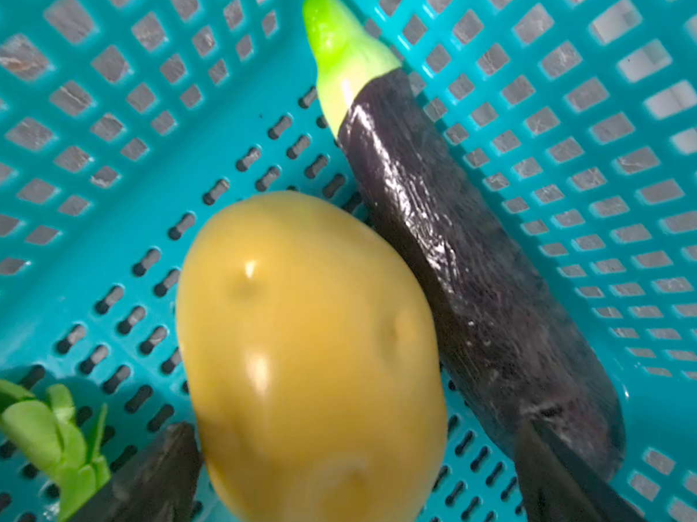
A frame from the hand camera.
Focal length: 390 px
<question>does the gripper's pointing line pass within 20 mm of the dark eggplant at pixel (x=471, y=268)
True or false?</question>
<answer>false</answer>
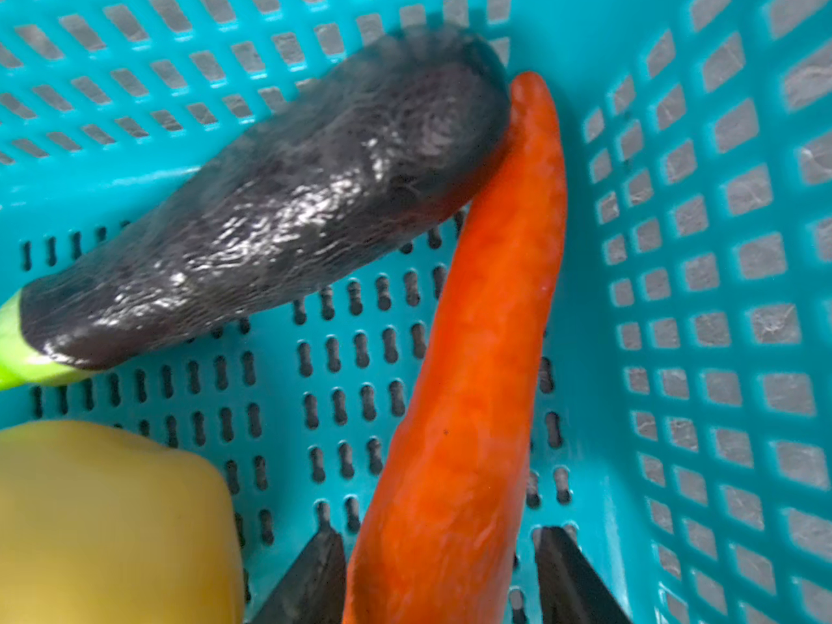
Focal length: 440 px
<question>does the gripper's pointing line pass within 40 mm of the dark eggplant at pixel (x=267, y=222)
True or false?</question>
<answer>false</answer>
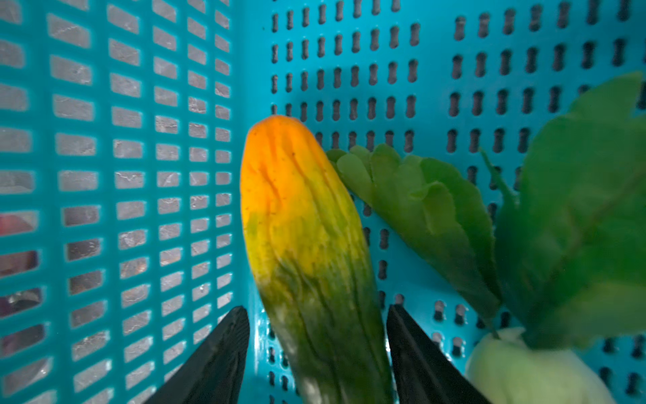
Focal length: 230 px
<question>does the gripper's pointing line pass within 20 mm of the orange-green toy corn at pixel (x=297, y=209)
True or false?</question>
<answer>false</answer>
